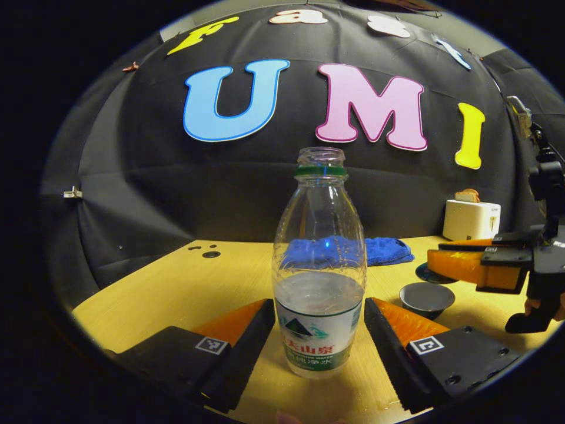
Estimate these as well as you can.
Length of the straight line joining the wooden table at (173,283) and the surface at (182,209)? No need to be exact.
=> About 316 mm.
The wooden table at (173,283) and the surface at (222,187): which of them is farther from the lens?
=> The surface at (222,187).
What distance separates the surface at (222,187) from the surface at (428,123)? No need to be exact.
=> About 673 mm.
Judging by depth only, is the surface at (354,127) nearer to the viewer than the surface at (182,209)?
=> Yes.
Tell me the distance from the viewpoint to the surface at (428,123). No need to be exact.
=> About 394 mm.
